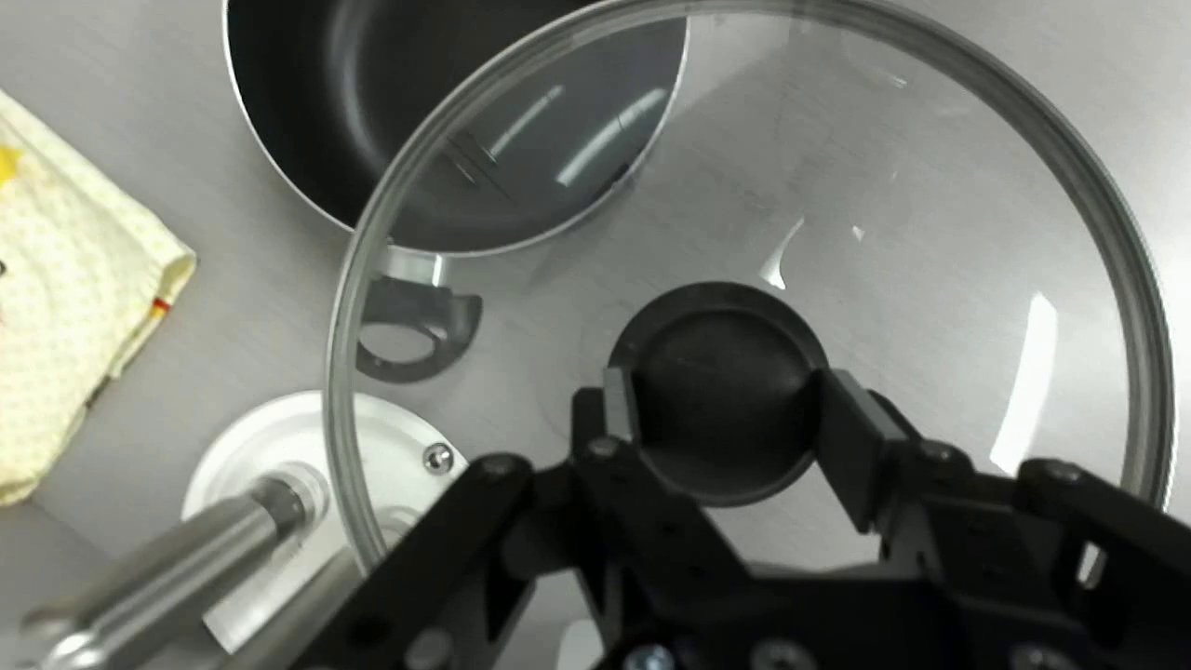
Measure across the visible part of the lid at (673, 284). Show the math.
True span ≈ 24.4 cm
Opposite edges: (341, 284), (1156, 284)
Apparent span = 1156 − 341 = 815 px
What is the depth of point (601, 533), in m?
0.110
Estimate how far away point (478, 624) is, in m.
0.099
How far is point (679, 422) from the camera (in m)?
0.167
